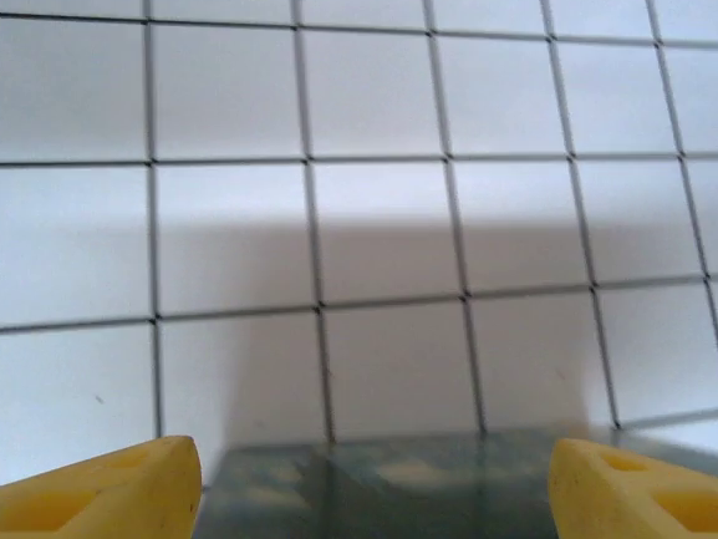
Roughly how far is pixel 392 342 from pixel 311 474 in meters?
0.146

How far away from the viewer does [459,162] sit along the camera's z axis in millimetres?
355

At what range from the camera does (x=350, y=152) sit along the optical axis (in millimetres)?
342

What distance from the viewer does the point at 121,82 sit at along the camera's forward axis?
1.063ft

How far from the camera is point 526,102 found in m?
0.375

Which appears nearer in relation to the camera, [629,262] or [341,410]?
[341,410]

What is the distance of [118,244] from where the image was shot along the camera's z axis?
303 mm

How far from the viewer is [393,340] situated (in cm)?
32.1

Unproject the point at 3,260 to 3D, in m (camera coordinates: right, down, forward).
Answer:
(-0.209, -0.005, 0.291)

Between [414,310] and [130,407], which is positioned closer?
[130,407]

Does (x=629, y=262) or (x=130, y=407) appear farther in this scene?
(x=629, y=262)

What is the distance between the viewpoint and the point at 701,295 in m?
0.369

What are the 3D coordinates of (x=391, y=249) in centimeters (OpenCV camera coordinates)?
(2.2, -1.3, 33.3)

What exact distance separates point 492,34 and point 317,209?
0.657ft

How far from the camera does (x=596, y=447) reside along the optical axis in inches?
3.28

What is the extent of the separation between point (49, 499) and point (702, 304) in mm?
428

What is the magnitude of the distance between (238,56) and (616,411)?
14.20 inches

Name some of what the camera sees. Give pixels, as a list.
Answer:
- painted lid (395, 504)
